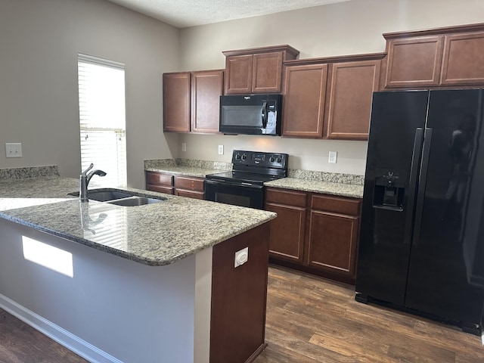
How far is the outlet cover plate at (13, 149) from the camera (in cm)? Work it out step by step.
Endpoints: (5, 150), (22, 150)
Actual size: about 14.4 cm
Apparent size = 22 - 5 = 17 px
Focal length: about 330 px
Depth = focal length * actual size / apparent size = 330 * 14.4 / 17 = 279.5 cm
